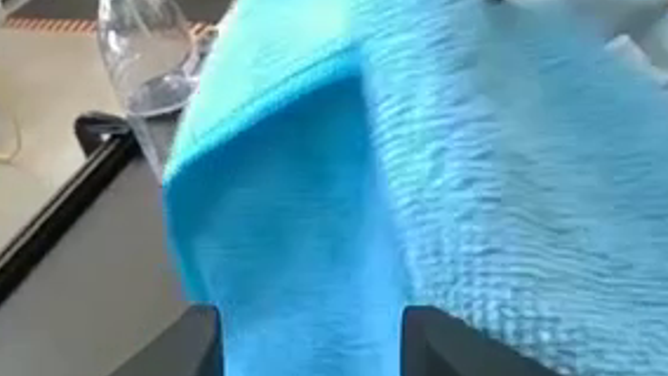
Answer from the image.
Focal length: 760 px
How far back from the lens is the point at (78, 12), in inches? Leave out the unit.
143.0

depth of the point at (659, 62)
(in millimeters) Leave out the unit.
457

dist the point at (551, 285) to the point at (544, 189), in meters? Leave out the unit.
0.018

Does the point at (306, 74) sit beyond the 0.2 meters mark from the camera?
no

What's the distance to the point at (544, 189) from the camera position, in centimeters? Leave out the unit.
12.0

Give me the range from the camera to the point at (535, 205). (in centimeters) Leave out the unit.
11.7

